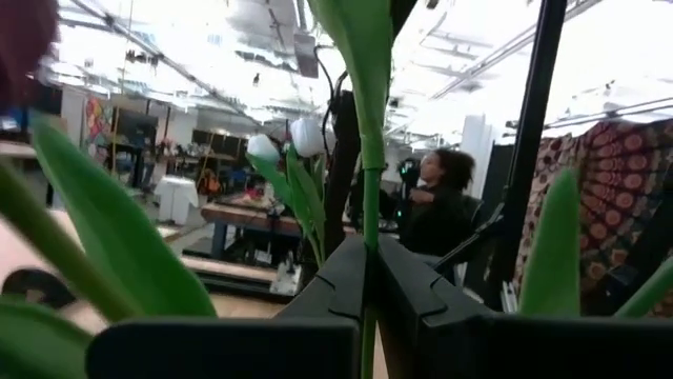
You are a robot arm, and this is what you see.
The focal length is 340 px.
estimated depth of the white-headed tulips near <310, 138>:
1.3 feet.
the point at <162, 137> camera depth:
17.2 feet.
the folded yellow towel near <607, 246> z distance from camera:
No folded yellow towel in this image.
